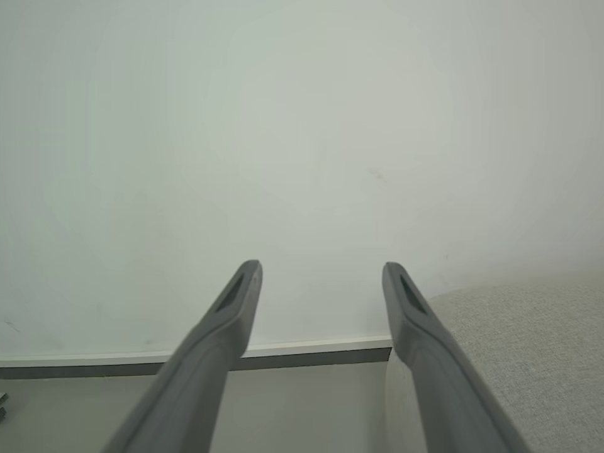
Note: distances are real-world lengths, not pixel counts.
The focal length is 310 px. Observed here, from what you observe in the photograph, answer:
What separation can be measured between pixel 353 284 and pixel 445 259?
7.46 inches

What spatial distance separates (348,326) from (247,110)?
1.549ft

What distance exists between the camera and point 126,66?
1.713ft

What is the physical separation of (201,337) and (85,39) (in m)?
0.63

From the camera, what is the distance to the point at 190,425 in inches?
2.36

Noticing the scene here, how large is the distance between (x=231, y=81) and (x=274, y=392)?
615 mm

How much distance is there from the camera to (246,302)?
0.09 m

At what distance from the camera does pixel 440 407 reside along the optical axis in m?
0.06

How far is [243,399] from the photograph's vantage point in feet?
2.14

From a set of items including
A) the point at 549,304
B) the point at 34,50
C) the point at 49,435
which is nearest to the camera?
the point at 549,304

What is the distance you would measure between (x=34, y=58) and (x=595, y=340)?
0.83 m

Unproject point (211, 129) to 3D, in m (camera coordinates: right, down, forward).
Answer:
(-0.154, -0.162, 0.545)

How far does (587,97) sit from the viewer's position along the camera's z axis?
1.523ft

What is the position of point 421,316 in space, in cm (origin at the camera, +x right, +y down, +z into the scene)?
(3.2, 2.4, 7.8)

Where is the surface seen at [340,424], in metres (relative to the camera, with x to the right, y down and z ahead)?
(0.073, 0.384, 0.561)

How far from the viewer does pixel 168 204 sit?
0.60m

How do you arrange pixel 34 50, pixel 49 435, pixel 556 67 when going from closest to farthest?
pixel 556 67, pixel 34 50, pixel 49 435

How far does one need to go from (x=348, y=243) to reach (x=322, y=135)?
204mm

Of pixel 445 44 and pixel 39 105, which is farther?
pixel 39 105

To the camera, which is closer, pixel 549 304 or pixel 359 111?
pixel 549 304

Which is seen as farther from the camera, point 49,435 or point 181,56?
point 49,435

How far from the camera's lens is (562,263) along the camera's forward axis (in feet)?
1.86

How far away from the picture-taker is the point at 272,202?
57.9cm
